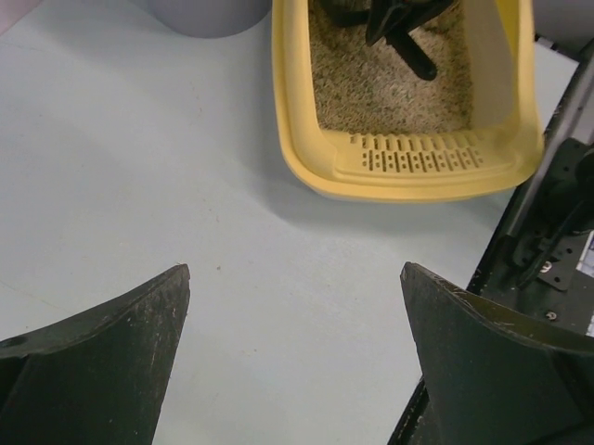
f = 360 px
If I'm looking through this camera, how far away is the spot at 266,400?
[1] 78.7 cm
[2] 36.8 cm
[2] 36.8 cm
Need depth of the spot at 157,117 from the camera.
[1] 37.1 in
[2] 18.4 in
[2] 18.4 in
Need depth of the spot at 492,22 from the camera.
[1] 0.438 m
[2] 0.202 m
[1] 0.438 m
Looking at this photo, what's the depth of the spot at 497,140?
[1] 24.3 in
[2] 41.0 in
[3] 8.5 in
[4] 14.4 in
[4] 14.4 in
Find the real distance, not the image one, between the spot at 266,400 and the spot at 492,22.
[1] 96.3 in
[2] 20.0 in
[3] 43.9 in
[2] 20.0 in
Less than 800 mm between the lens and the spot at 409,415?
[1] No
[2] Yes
[2] Yes
